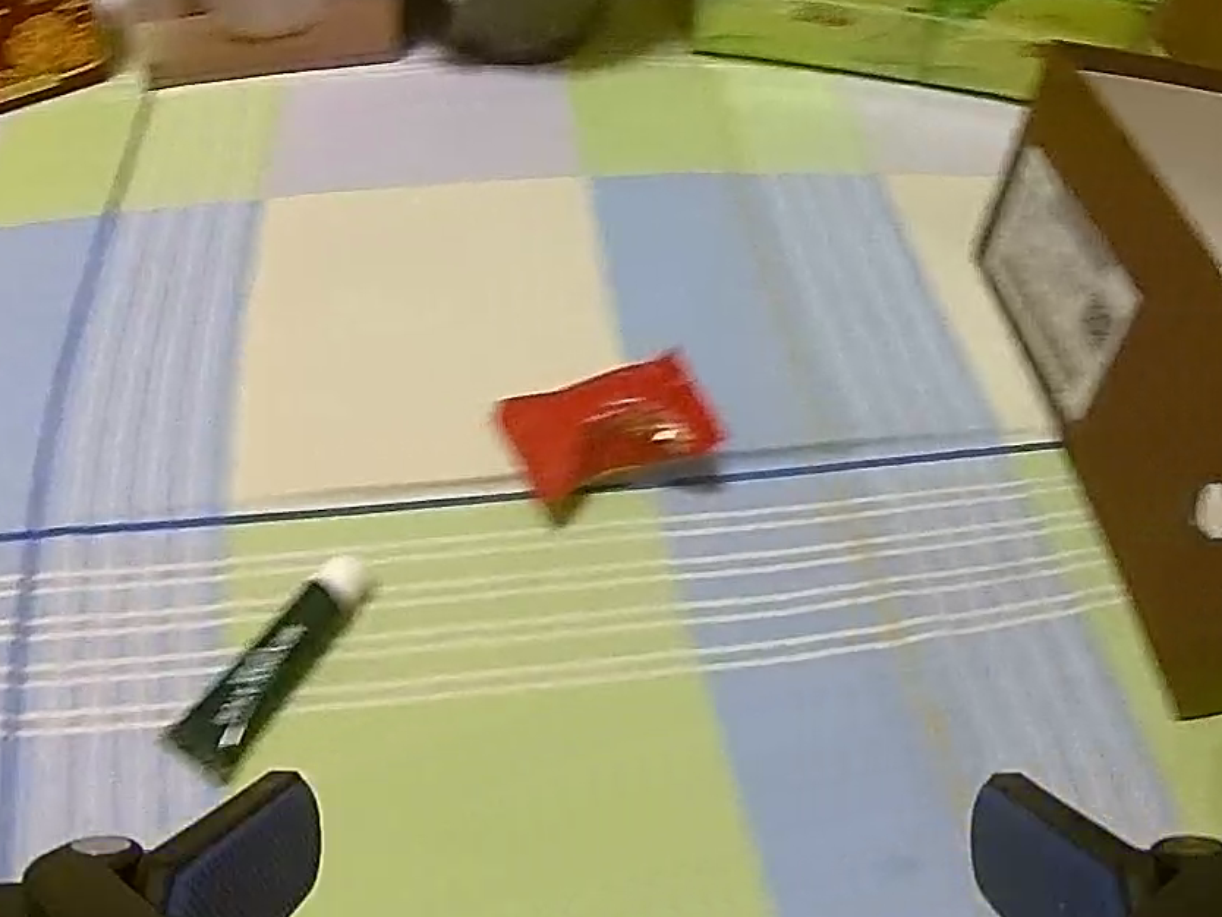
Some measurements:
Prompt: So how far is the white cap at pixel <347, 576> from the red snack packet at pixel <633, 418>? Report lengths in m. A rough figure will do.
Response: Approx. 0.11 m.

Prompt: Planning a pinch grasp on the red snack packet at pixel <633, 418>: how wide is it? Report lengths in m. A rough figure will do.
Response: Approx. 0.03 m.

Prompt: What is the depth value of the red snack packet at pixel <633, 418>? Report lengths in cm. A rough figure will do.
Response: Approx. 36 cm.

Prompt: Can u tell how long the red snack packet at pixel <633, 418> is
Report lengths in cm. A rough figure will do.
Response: Approx. 7 cm.

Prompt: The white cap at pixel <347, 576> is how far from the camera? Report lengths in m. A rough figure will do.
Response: Approx. 0.33 m.

